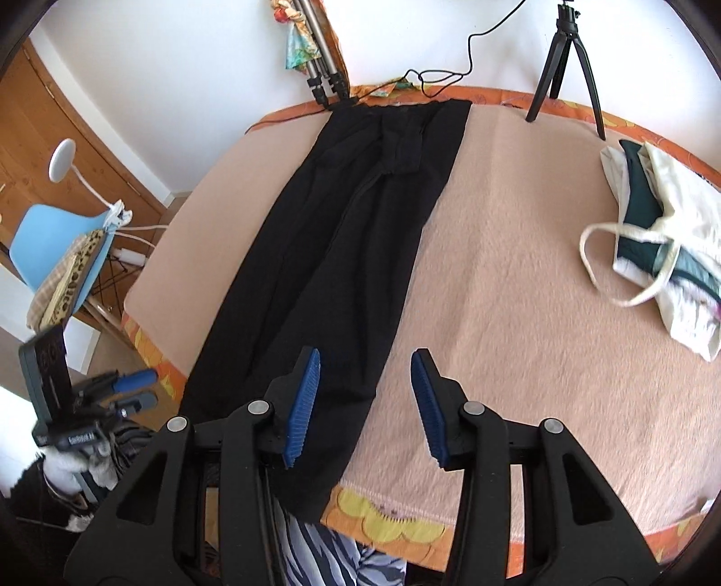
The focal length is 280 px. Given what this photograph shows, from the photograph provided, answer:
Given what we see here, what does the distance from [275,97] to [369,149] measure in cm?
46.0

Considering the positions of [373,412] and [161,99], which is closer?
[373,412]

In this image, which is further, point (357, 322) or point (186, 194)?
point (186, 194)

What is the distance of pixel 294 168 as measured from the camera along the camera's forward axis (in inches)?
15.84

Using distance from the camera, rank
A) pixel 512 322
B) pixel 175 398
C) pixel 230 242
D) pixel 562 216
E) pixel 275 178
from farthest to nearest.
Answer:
pixel 275 178
pixel 230 242
pixel 175 398
pixel 562 216
pixel 512 322

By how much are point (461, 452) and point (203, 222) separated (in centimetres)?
50.2

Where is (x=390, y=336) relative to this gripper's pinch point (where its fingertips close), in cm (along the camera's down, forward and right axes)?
(0.4, 8.7, 2.1)

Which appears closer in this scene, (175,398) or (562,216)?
(562,216)

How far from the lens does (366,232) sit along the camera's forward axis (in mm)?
275

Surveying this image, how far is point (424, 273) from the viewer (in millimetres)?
243

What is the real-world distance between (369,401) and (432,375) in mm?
114

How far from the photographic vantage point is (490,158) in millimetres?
288

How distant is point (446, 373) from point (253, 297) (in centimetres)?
20.8

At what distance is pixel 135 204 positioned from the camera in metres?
1.216

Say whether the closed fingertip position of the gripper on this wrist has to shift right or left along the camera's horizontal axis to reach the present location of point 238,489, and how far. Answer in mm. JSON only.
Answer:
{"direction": "left", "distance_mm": 29}

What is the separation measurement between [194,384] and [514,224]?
374 mm

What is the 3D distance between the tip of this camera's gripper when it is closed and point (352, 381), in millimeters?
81

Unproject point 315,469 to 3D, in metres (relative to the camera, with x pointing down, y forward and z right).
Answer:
(0.141, 0.176, -0.036)

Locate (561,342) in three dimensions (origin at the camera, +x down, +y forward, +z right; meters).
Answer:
(0.045, 0.174, 0.156)

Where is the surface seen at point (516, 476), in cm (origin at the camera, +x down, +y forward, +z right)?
(13.6, 14.0, 11.0)

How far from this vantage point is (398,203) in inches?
11.10

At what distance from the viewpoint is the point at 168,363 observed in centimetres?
30.2

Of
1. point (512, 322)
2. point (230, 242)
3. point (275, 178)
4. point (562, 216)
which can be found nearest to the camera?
point (512, 322)

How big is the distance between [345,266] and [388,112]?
0.298 meters

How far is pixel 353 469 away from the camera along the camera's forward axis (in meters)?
0.182

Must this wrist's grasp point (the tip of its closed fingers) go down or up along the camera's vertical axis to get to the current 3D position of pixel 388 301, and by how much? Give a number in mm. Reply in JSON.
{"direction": "up", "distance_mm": 23}

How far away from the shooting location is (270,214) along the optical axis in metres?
0.345
